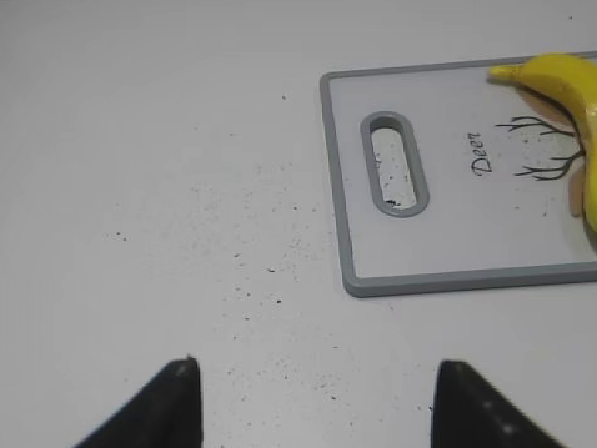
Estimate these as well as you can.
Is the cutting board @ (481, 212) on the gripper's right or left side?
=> Right
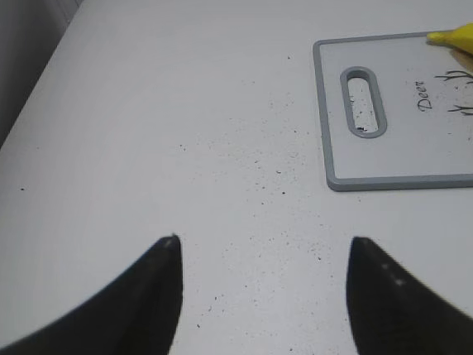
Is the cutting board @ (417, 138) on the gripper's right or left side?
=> Right
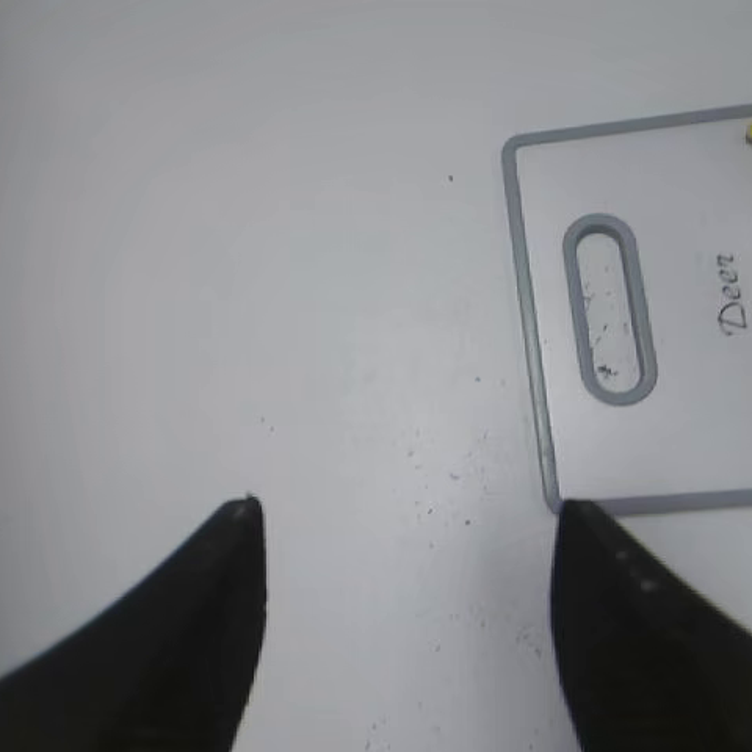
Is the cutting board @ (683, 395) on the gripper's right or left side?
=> Right
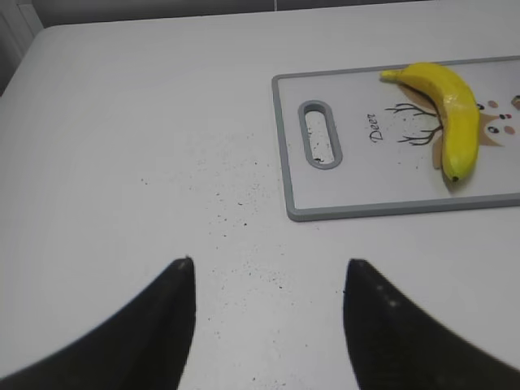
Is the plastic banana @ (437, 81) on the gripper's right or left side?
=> Right
